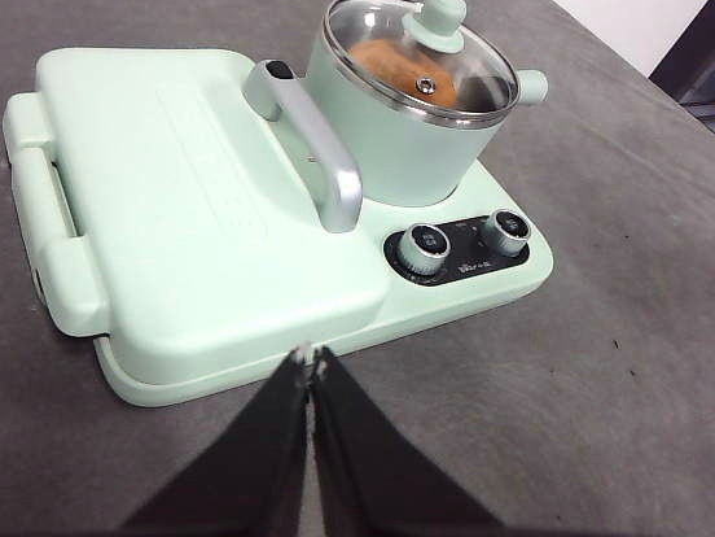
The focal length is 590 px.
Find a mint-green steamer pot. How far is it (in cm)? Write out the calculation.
Pixel: (413, 147)
Edges: (328, 10), (476, 157)
Apparent size = √((476 − 328)² + (157 − 10)²) = 209 px
Physical size ≈ 15.4 cm
Depth = focal length × physical size / apparent size = 590 × 15.4 / 209 = 43.5 cm
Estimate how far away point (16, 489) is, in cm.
29.9
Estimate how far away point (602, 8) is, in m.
1.230
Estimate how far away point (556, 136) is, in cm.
72.5
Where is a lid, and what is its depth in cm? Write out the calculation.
Pixel: (406, 49)
Edges: (328, 12), (518, 88)
Apparent size = √((518 − 328)² + (88 − 12)²) = 205 px
Physical size ≈ 15.4 cm
Depth = focal length × physical size / apparent size = 590 × 15.4 / 205 = 44.3 cm
